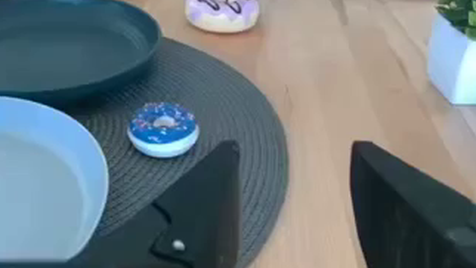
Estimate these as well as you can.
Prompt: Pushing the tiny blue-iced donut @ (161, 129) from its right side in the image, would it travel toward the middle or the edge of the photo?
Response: The edge.

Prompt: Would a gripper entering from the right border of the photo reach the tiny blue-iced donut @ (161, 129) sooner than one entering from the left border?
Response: No.

